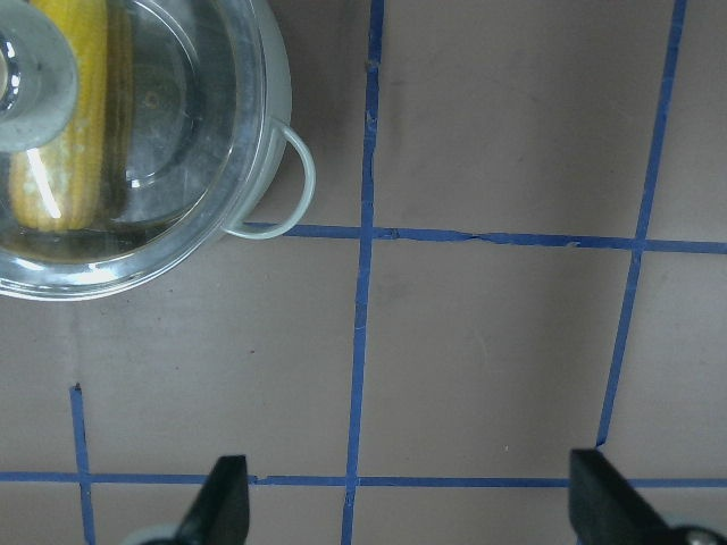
**In the gripper's camera frame: up or down to point at the lid? Reply in plain English.**
Head up to aim at the lid.

**In the gripper's camera frame: up or down to point at the corn at pixel x=53, y=176? Reply in plain English.**
Head up to aim at the corn at pixel x=53, y=176.

**Tell me the along-axis distance from the gripper's tips to the lid. Give it in inches. Reply in plain English.**
About 9 inches.

**what's the side-to-side gap from the fingers to the lid
Give it in inches. Reply in plain English.**
That's 7 inches left.

**sideways move needed to align with the corn at pixel x=53, y=176, in inches? Reply in plain English.**
Just about 8 inches left.

